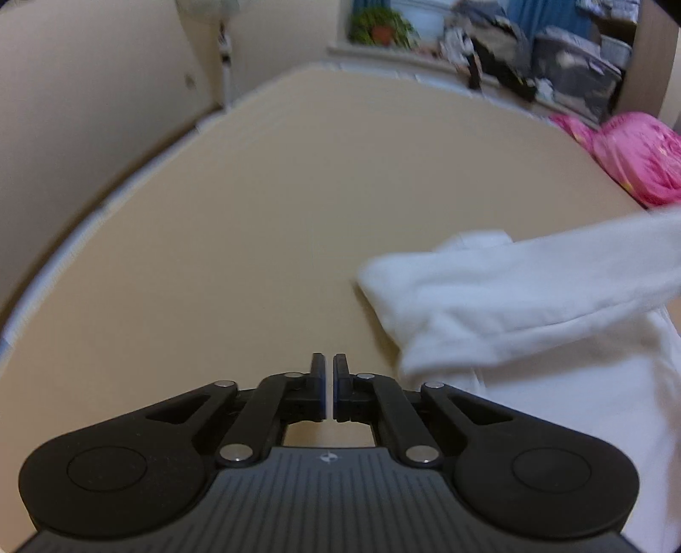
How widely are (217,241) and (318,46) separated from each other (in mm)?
1670

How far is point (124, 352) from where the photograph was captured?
23.8cm

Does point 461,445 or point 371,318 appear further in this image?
point 371,318

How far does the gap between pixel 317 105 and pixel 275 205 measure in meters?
0.448

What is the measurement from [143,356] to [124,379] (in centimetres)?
2.8

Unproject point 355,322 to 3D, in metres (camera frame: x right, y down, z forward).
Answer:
(0.021, 0.034, 0.285)

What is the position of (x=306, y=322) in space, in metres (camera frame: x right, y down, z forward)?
(-0.023, 0.034, 0.281)

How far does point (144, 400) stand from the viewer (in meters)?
0.214

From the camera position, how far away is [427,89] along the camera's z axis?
0.968 m

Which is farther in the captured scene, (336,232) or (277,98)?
(277,98)

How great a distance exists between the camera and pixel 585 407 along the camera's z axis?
224mm

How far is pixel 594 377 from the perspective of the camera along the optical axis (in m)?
0.247

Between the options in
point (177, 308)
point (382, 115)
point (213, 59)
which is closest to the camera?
point (177, 308)

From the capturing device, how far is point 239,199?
1.301 feet

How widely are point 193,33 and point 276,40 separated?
0.473 m

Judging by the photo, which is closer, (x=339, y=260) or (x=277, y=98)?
(x=339, y=260)

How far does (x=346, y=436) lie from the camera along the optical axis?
208mm

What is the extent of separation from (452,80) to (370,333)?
1811mm

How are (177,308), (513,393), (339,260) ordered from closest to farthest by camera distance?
(513,393) → (177,308) → (339,260)

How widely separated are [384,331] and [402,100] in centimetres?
79.1

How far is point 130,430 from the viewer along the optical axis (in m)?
0.058

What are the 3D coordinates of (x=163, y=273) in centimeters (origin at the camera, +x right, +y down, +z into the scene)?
(-17.8, -1.1, 30.2)

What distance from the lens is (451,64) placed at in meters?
1.411
